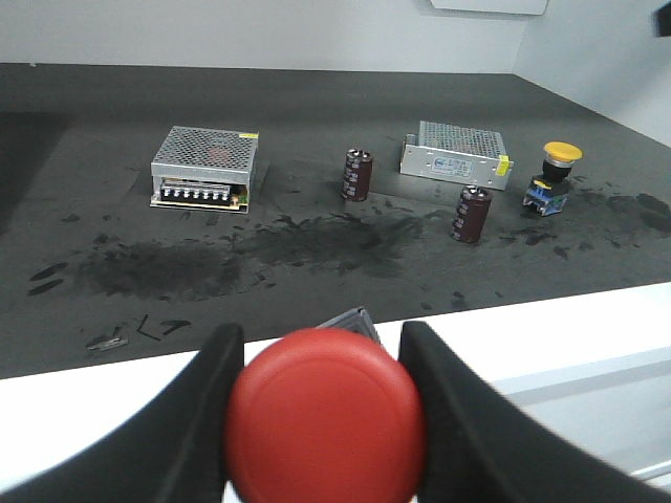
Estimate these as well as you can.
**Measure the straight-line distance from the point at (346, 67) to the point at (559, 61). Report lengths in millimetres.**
Roughly 436 millimetres.

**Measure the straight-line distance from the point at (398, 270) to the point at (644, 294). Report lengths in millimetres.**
Roughly 204 millimetres.

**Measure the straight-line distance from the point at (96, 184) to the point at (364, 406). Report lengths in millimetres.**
Roughly 522 millimetres.

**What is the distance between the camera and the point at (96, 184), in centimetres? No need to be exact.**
Roughly 55 centimetres.

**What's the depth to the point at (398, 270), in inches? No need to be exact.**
Roughly 18 inches.

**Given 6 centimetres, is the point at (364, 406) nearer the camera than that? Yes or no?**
No.

